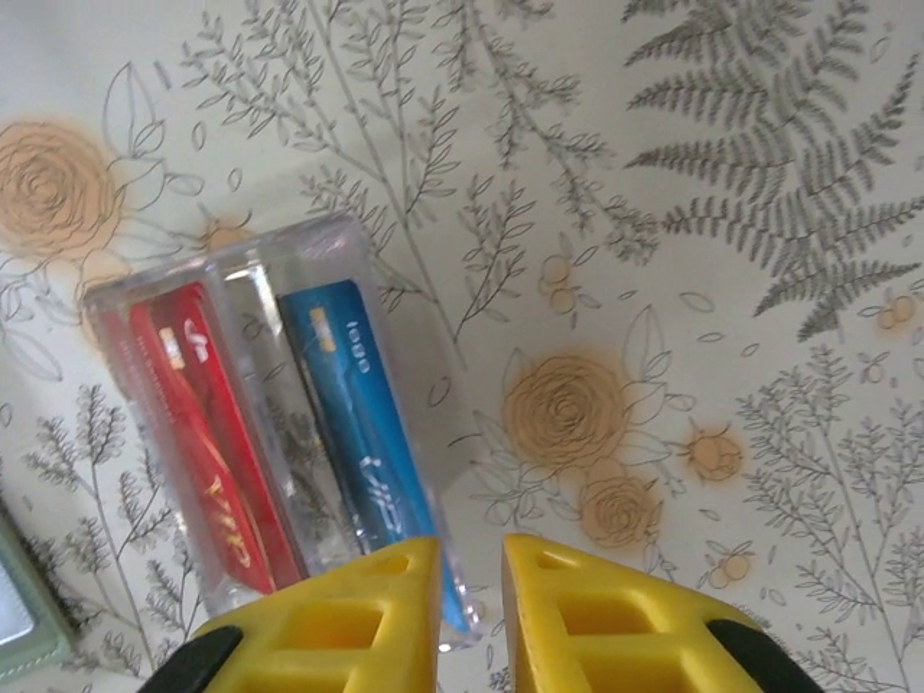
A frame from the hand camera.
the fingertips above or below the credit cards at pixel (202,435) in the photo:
below
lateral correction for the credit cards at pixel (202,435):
left: 0.071 m
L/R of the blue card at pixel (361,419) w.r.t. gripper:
left
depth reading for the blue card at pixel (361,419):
0.131 m
